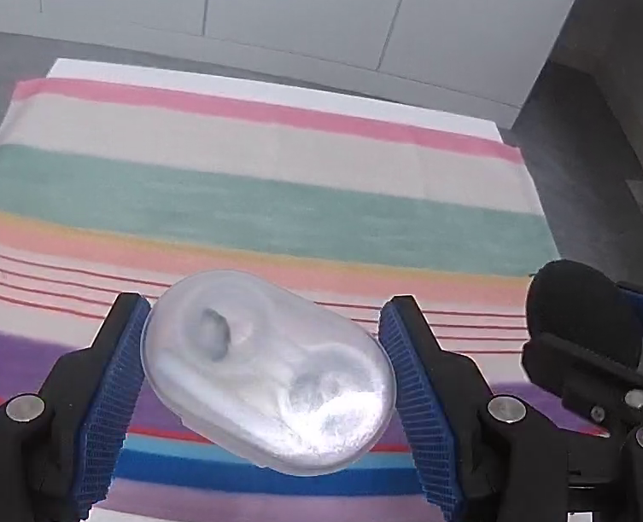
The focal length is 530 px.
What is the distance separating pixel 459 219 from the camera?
50.7 cm

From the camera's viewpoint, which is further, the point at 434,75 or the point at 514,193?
the point at 434,75

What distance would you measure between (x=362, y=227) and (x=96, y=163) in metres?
0.249

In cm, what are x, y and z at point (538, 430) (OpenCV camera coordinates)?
(3.3, 2.7, 7.3)

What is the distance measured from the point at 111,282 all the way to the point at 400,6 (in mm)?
1061

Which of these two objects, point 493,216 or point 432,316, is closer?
point 432,316

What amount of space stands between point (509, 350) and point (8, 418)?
0.417 meters

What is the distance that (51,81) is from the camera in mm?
489

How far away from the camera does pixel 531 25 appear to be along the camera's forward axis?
45.81 inches

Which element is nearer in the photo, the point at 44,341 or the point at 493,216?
the point at 44,341

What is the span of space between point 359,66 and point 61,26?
0.831 meters

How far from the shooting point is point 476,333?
0.431 meters

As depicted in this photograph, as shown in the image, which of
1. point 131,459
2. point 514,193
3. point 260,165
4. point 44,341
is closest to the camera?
point 131,459

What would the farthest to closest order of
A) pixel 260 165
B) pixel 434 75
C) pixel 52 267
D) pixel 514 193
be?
1. pixel 434 75
2. pixel 514 193
3. pixel 260 165
4. pixel 52 267

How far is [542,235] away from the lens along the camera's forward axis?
52.1 cm

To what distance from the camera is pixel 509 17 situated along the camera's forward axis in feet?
3.780

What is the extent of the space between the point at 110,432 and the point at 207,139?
440mm

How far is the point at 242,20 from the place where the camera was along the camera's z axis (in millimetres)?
1199

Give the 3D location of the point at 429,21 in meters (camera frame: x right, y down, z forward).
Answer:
(0.282, -0.579, 1.182)

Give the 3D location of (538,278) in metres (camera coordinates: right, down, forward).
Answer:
(0.079, 0.009, 0.180)

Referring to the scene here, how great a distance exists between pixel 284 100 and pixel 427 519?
1.433ft

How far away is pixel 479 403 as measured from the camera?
8.1 centimetres

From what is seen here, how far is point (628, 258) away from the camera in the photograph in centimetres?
124.4
